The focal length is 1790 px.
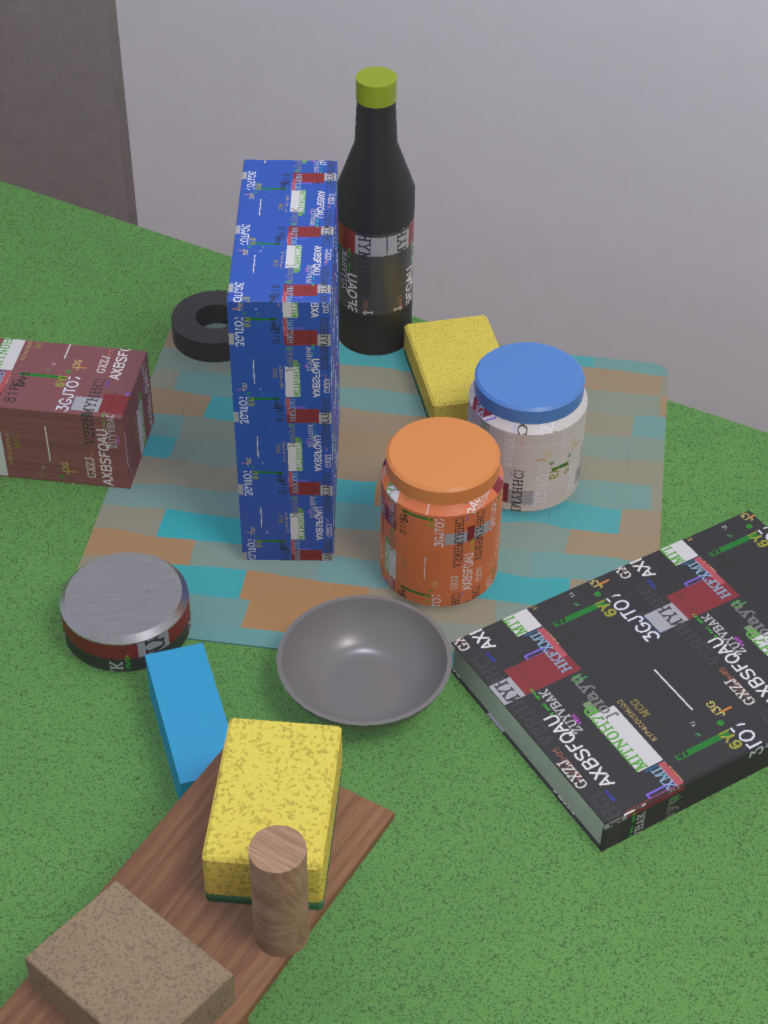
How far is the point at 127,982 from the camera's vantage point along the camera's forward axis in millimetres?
893

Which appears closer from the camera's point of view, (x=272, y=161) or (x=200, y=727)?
(x=200, y=727)

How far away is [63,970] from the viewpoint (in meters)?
0.90

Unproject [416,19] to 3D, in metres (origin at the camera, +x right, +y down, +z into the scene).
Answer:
(0.029, -0.442, 1.603)

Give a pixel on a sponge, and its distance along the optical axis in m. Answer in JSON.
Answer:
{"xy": [272, 794], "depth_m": 0.963}

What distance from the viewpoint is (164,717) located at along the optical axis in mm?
1102

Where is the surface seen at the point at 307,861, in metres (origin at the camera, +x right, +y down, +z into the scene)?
(-0.040, 0.182, 0.931)

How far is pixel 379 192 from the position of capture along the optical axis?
1.33 meters

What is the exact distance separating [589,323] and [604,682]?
653mm

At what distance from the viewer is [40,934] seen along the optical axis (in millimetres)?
1031

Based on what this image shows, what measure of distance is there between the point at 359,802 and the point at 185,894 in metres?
0.11

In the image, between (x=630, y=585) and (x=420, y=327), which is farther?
(x=420, y=327)

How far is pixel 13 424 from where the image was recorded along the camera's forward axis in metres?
1.28

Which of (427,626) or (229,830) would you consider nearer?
(229,830)

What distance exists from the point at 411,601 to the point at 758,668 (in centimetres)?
23.8

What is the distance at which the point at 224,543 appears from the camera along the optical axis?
1266 millimetres

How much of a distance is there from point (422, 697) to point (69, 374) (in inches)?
14.37

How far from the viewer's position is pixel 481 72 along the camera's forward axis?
1605 mm
